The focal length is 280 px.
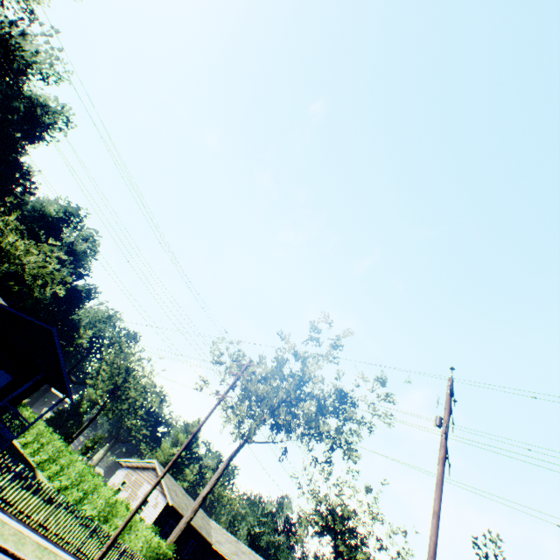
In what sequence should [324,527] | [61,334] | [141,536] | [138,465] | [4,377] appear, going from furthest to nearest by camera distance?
[61,334] > [324,527] > [138,465] > [4,377] > [141,536]

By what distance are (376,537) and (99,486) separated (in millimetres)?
38939

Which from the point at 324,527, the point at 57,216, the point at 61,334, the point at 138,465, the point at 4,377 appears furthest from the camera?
the point at 57,216

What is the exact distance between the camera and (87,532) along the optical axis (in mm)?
13297

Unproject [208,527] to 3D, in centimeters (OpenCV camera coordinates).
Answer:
(-947, 3283, 3719)

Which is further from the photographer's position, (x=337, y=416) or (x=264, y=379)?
(x=264, y=379)

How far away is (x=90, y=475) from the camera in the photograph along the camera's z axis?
22.6 metres

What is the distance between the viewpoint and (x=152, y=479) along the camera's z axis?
33250mm

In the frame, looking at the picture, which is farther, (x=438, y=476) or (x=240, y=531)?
(x=240, y=531)

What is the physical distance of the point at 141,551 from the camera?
16766mm

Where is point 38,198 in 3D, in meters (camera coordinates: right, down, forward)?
(-61.94, -20.95, 71.69)

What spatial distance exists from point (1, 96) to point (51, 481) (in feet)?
137

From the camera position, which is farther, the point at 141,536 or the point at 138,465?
the point at 138,465

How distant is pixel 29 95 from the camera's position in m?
51.4

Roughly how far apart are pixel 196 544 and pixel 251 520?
1866 inches

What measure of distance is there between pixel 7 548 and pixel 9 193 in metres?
63.0

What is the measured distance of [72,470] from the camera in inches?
928

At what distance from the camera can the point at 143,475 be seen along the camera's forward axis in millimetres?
34125

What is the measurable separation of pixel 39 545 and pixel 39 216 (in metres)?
79.8

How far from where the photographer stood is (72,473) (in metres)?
22.9

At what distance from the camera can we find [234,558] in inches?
1281

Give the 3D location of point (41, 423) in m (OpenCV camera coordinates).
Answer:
(-26.68, 16.10, 31.33)

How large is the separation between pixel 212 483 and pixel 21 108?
213 ft
